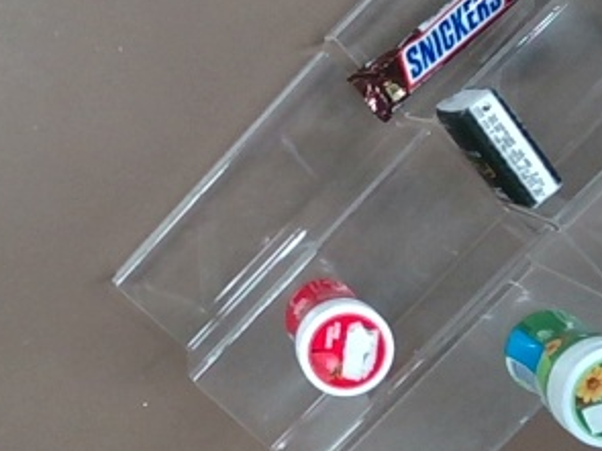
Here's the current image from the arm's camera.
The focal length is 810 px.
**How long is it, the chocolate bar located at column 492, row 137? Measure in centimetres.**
About 7.6cm, I think.

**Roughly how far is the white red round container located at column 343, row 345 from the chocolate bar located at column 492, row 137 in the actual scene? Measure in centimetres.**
Somewhere around 14.3cm.

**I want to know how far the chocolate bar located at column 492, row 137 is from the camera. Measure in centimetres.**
I'd estimate 43.9cm.

